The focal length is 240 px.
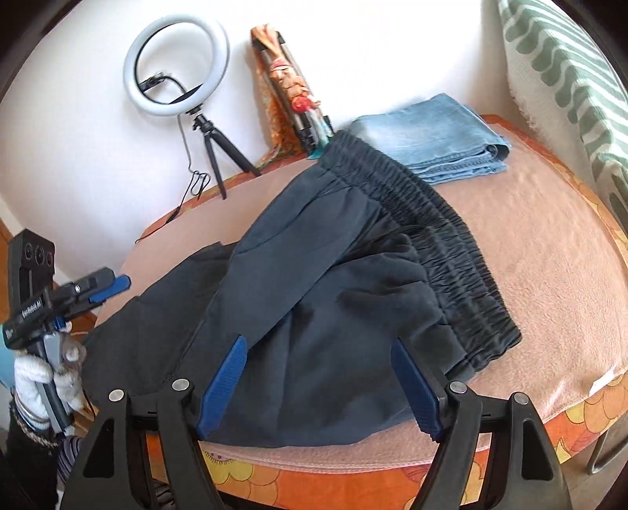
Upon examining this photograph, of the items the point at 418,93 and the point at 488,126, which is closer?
the point at 488,126

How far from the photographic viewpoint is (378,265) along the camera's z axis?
214 mm

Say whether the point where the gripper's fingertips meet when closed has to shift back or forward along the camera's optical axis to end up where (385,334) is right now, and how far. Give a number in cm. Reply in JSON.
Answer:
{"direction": "forward", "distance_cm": 6.2}

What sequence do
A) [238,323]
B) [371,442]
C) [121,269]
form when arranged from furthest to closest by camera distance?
[121,269] > [238,323] > [371,442]

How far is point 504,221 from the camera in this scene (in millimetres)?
216

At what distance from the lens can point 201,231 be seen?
1.504ft

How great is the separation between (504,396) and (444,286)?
0.109 metres

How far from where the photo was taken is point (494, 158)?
10.02 inches

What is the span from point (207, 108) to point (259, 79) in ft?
0.526

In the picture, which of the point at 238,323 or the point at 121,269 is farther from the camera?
the point at 121,269

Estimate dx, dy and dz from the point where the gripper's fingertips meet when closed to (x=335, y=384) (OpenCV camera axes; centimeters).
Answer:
(1.4, 5.4, 5.0)

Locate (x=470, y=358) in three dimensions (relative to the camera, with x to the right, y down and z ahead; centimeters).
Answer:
(11.2, 6.3, 14.2)

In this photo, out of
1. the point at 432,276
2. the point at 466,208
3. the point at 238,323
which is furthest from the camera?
the point at 466,208

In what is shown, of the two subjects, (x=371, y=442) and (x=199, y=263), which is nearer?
(x=371, y=442)

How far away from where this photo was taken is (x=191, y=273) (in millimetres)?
335

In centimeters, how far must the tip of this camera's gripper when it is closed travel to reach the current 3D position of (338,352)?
8.0

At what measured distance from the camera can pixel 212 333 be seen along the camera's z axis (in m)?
0.220

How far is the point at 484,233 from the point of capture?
219 millimetres

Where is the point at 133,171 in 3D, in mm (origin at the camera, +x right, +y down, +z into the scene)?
(-586, -320, 558)

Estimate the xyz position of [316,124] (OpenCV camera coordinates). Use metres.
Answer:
(-0.001, -0.286, 0.409)

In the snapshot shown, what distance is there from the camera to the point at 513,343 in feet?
0.426

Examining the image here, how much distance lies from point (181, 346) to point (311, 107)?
0.457 metres

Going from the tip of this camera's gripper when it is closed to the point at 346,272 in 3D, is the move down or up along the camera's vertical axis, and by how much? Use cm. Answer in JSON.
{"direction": "up", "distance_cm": 3.6}

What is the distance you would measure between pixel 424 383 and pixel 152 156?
79.0 cm

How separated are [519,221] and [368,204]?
7.49 inches

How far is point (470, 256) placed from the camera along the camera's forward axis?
188 mm

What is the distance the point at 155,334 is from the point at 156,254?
11.55 inches
